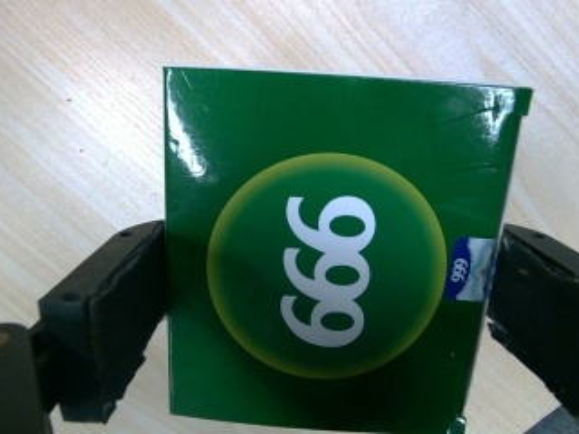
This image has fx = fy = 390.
Input: How far is the spot at pixel (87,149) beyond the carton at (341,245) as seen from the camera? Roughly is fine.
Output: 9 centimetres
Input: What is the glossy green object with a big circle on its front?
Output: It is a box with the number 999 printed on it.
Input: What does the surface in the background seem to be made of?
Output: It seems to be made of light-coloured wood or a wood-look laminate.
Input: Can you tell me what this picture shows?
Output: A shiny green box marked 999 sits between two black gripper fingers above a pale wood-grain surface.
Input: How far is the spot at pixel (234,60) beyond the spot at pixel (6,367) as seen from the camera? Roughly is fine.
Output: 10 centimetres
Input: Tell me how far it is between the carton at (341,245) and the spot at pixel (87,149). Roughly is fine.
Output: 13 centimetres
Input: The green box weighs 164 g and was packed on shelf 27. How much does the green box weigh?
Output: 164 g
Input: Estimate how far from the lens the spot at pixel (221,49) is. Roughly is fine.
Output: 15 centimetres
